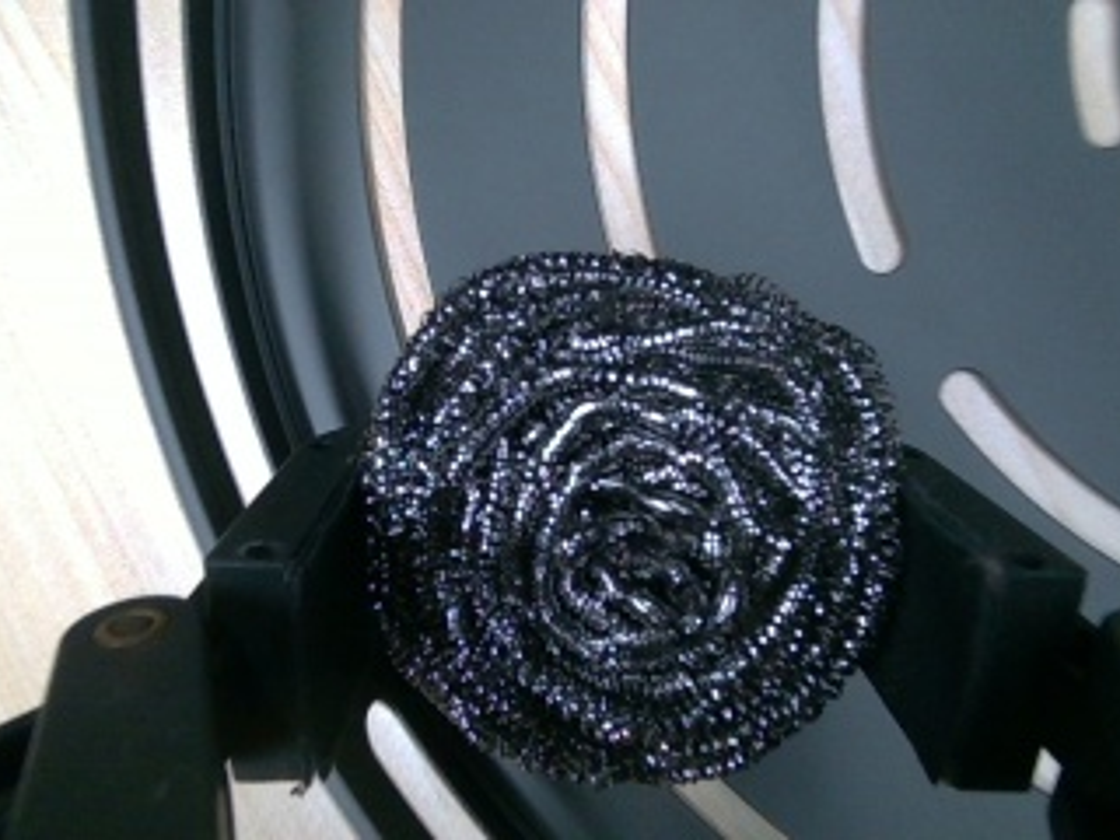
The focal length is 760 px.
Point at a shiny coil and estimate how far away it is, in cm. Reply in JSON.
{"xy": [635, 453], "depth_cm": 6.4}
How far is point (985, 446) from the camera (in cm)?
13.1
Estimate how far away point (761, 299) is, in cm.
7.0
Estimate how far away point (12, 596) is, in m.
0.15
